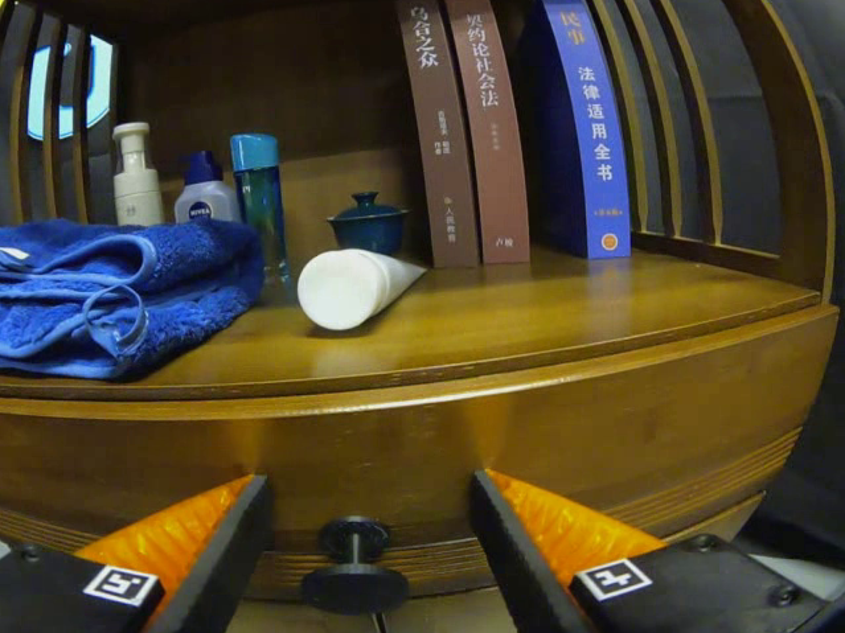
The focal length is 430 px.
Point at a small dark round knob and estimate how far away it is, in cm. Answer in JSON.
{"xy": [362, 541], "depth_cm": 13.3}
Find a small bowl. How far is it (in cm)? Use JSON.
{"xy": [368, 226], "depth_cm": 36.6}
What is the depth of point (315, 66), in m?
0.426
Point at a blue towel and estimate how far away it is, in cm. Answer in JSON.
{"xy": [91, 299], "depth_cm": 13.7}
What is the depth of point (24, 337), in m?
0.147
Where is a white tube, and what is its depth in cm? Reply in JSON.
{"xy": [356, 279], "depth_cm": 18.3}
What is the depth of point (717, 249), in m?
0.235
